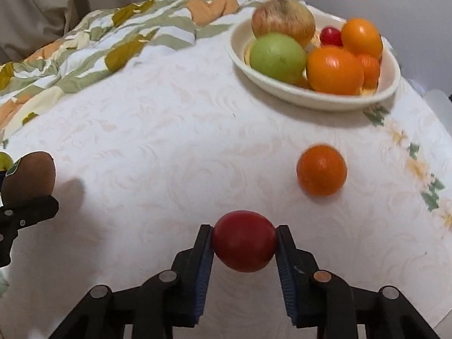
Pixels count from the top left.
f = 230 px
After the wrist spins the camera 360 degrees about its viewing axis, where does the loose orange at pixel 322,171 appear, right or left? right
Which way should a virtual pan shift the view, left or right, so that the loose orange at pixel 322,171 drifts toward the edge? left
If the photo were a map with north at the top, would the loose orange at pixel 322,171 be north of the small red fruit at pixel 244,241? yes
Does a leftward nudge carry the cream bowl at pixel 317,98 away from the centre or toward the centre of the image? toward the centre
